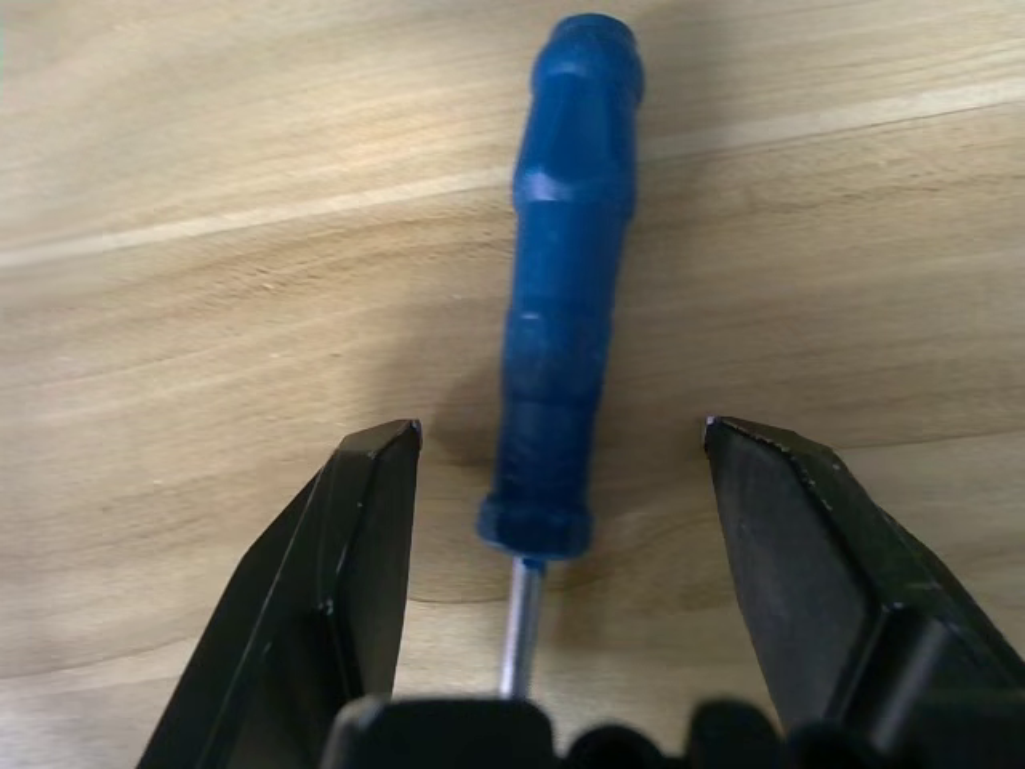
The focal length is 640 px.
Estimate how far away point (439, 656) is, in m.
0.107
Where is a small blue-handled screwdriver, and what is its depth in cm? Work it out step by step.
Location: (578, 152)
Endpoints: (502, 350), (604, 361)
Size in the image = √((604 - 502)² + (361 - 350)²) = 103 px
Real size ≈ 1.6 cm
Distance from the camera = focal length · real size / size in the image = 640 · 1.6 / 103 = 9.9 cm
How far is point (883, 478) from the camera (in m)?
0.101
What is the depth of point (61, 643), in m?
0.118
